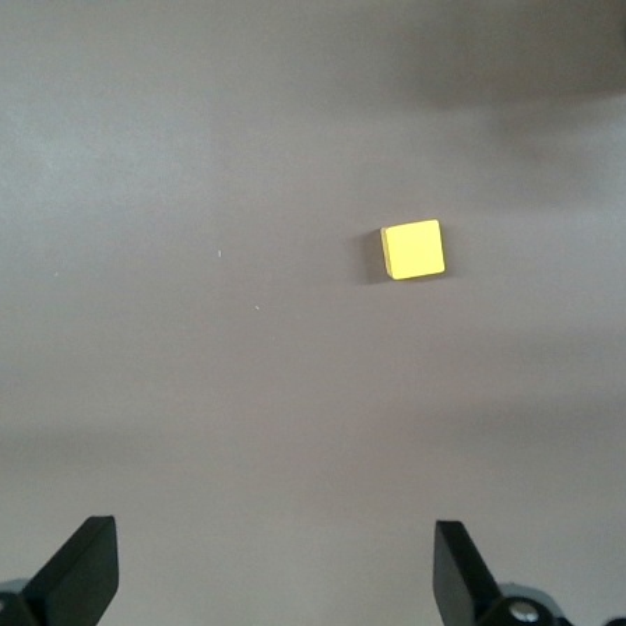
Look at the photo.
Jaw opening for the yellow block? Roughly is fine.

Somewhere near 2 inches.

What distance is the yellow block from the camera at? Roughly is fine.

20 inches or so.

